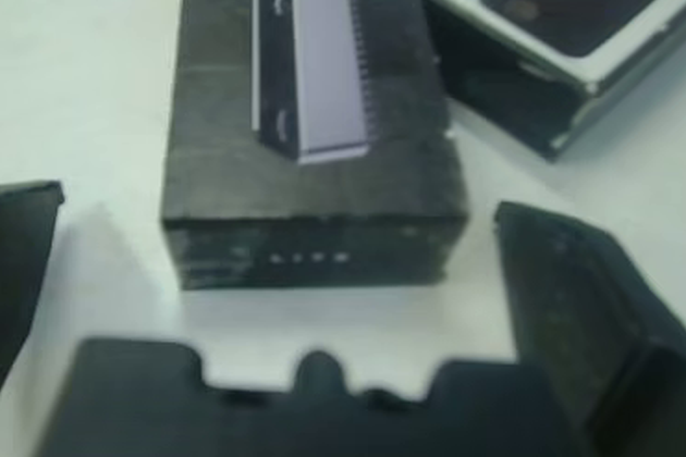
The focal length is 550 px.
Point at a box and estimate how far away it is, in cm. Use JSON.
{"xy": [315, 167], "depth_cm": 9.8}
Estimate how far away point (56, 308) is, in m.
0.112
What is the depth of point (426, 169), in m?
0.099
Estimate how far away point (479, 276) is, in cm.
11.6
